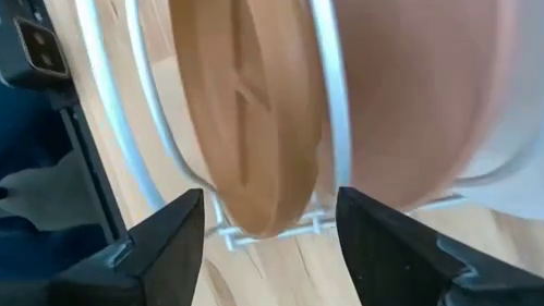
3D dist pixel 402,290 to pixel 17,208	996 mm.
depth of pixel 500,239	291 mm.
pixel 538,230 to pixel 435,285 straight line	290 mm.
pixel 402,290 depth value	74 mm.
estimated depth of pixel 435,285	64 mm.
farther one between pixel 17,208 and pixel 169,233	Pixel 17,208.
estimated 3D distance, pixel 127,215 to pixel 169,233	230 mm.
